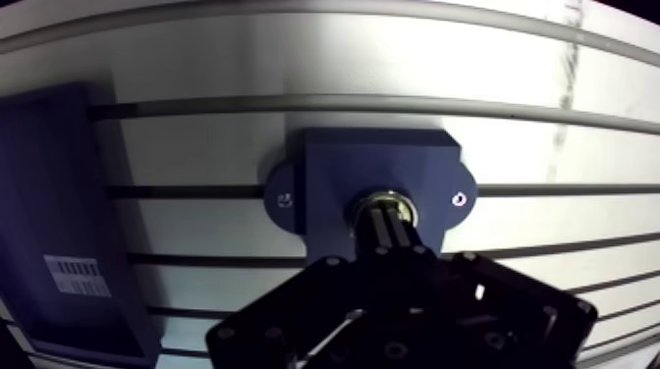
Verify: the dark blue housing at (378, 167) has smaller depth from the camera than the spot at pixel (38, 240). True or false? true
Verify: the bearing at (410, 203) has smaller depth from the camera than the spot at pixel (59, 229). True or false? true
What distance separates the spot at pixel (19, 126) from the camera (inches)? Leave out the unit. 6.9
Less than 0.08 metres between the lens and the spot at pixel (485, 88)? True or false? false
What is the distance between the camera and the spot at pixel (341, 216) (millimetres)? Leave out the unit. 186
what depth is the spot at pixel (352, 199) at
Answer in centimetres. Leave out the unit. 18.2
